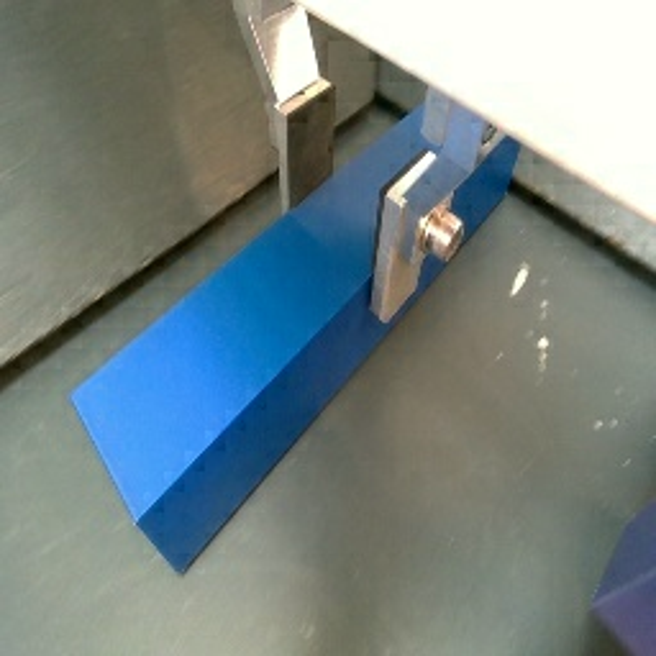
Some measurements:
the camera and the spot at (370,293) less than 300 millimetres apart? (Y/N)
Y.
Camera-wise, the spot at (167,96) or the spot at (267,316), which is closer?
The spot at (267,316).
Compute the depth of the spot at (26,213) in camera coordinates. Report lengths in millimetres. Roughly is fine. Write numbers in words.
One hundred fifty-five millimetres.
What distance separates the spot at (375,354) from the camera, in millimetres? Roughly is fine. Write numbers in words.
One hundred sixty-five millimetres.
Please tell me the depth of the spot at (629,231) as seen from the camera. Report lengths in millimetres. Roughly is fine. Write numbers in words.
One hundred eighty-one millimetres.
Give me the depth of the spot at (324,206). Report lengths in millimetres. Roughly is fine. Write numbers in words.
One hundred sixty-eight millimetres.
